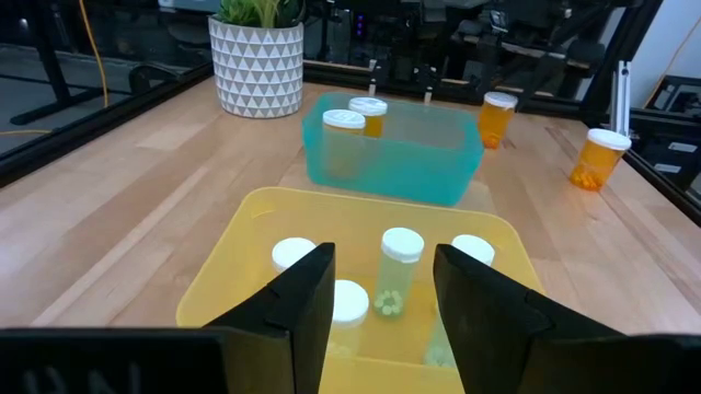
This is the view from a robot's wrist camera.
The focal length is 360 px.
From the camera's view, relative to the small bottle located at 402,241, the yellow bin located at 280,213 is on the left.
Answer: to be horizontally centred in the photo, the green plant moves right.
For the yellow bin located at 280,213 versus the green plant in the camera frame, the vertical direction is down.
